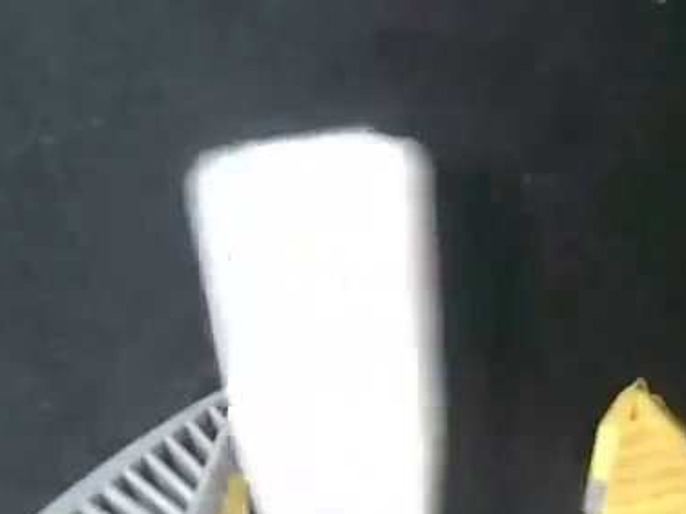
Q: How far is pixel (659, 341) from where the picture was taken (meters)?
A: 0.109 m.
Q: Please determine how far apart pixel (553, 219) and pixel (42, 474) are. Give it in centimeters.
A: 7.9 cm.
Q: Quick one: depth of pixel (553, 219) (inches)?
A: 4.2 in.
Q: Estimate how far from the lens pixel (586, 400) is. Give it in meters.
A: 0.111 m.
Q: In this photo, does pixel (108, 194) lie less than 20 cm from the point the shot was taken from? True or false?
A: True.
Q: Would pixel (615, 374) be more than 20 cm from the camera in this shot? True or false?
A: False.
